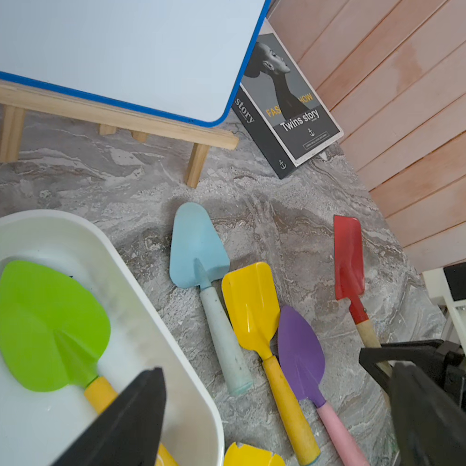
Q1. If the light blue shovel and the yellow handle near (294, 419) swapped places, which one would move leftward in the picture, the light blue shovel or the yellow handle?
A1. The yellow handle

Q2. Would shifting the gripper to the left, as the camera sees it, shrink its sideways misalignment with the light blue shovel?
A2. Yes

Q3. Which is safer from a crop that removes the top part of the photo, the yellow handle or the light blue shovel?
A3. The yellow handle

